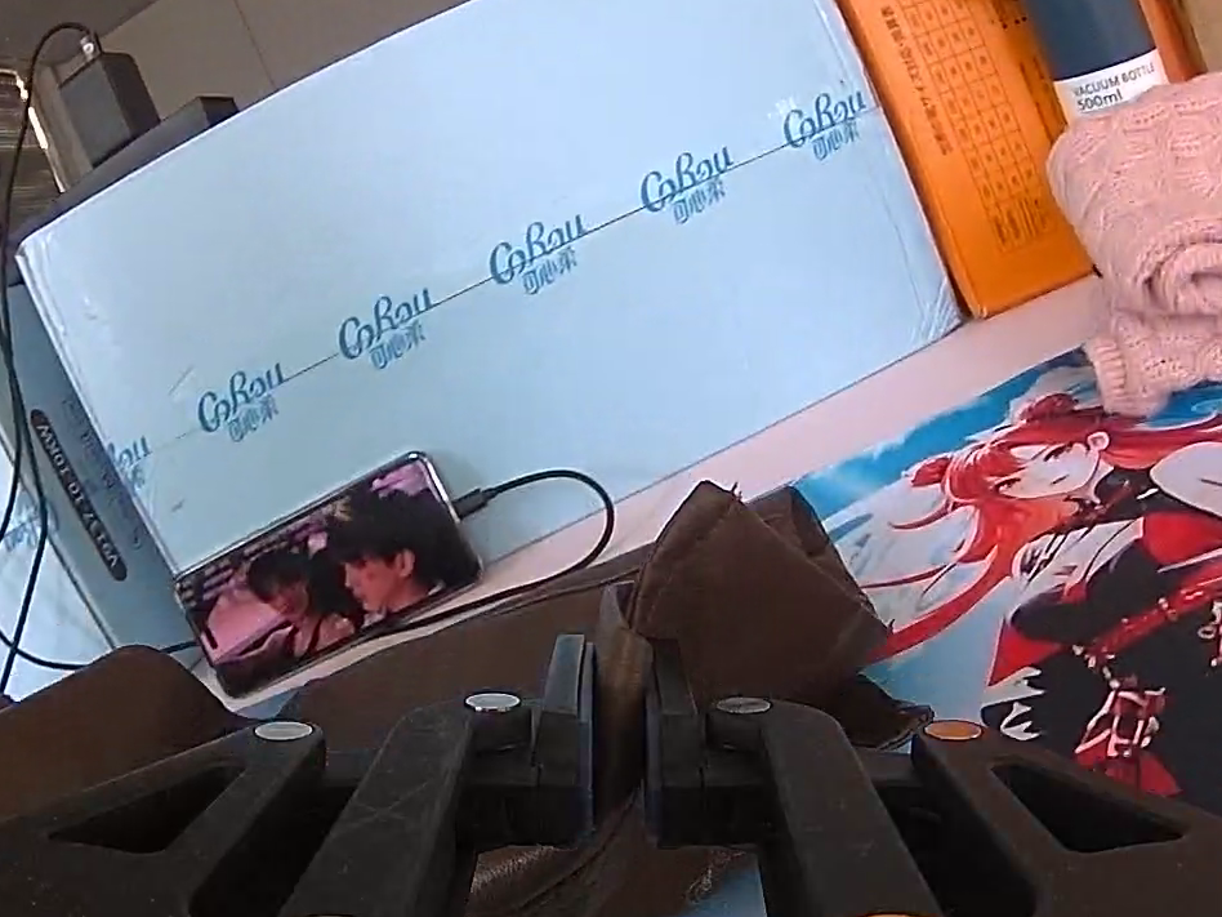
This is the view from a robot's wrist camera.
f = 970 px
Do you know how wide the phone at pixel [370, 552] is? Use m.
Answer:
The phone at pixel [370, 552] has a width of 0.072 meters.
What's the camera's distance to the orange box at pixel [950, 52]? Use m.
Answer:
The depth of the orange box at pixel [950, 52] is 0.487 meters.
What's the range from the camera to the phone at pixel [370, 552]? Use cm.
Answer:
Relative to the camera, the phone at pixel [370, 552] sits at a depth of 48.0 centimeters.
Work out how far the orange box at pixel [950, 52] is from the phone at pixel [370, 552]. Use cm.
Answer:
Measured in 3D, the distance from the orange box at pixel [950, 52] to the phone at pixel [370, 552] is 41.6 centimeters.
